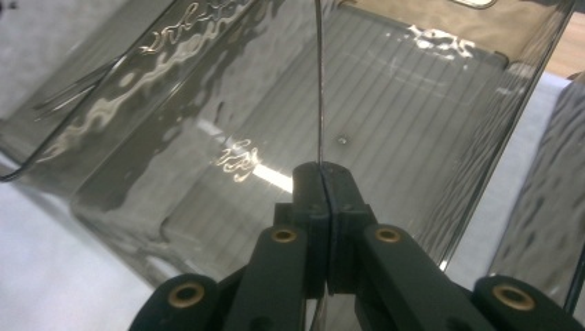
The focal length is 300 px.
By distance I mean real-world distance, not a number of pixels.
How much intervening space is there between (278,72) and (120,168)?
140 mm

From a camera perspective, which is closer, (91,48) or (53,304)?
(53,304)

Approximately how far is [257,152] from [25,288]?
185 millimetres

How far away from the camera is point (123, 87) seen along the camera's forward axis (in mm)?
179

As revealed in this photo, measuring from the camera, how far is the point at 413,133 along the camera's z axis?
21.5 centimetres

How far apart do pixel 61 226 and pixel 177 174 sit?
4.14 inches

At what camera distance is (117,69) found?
171mm

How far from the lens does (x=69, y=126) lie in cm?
16.1

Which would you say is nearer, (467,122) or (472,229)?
(472,229)

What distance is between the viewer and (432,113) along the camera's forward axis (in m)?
0.220

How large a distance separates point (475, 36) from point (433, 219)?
0.503 feet

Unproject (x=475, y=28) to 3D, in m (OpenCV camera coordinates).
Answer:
(0.139, -0.105, 0.227)

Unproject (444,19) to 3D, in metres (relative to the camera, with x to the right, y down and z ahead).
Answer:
(0.120, -0.115, 0.235)

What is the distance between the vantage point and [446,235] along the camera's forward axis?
0.127 meters

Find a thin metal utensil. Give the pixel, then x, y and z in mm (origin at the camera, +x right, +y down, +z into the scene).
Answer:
(319, 83), at (21, -65, 235)

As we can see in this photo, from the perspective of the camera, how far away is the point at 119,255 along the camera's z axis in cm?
12.8

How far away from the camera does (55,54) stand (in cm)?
27.4

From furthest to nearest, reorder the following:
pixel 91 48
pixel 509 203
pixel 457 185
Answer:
pixel 91 48 > pixel 509 203 > pixel 457 185
